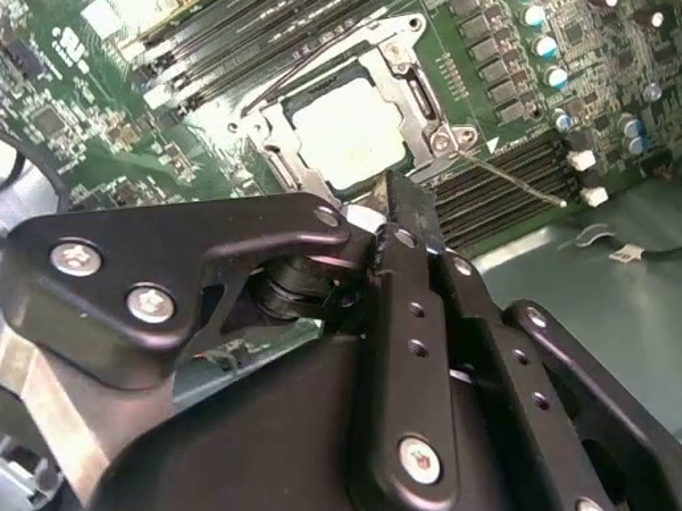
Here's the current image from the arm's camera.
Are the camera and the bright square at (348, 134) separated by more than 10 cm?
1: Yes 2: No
1
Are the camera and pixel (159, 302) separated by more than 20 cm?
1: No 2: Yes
1
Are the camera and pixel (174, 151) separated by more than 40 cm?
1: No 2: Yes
1
